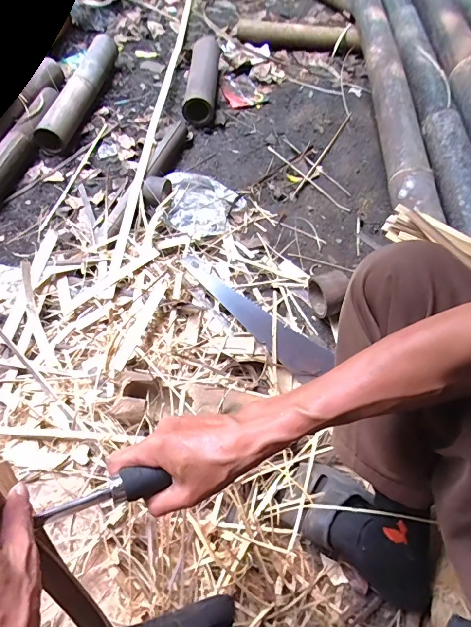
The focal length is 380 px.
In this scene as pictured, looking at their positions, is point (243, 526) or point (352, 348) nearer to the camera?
point (352, 348)

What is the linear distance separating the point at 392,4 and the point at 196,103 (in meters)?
0.746

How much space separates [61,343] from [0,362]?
0.102m

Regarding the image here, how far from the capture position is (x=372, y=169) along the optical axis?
992mm

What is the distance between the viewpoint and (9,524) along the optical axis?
10.26 inches

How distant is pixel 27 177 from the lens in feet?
3.170

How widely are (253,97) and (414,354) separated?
1.087 metres

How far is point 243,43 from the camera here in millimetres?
1270

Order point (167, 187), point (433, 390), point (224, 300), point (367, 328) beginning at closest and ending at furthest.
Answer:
1. point (433, 390)
2. point (367, 328)
3. point (224, 300)
4. point (167, 187)

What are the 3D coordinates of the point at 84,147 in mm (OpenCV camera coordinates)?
(-407, -448, 1022)

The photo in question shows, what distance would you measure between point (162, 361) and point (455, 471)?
0.461 meters

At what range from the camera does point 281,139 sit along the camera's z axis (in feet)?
3.402

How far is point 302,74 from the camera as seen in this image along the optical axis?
1246 millimetres

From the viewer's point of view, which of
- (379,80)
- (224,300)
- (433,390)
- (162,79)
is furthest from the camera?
(162,79)

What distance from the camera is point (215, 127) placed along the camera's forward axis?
1.061 metres

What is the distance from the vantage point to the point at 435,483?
16.92 inches

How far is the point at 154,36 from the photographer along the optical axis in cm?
131.4

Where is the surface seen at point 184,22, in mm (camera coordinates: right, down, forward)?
(-182, -1044, 1360)

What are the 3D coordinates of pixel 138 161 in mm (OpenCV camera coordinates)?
(-251, -396, 986)

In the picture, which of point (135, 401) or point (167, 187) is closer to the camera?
point (135, 401)

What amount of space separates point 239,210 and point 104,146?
43.7 centimetres

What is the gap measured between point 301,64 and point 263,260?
2.762 feet
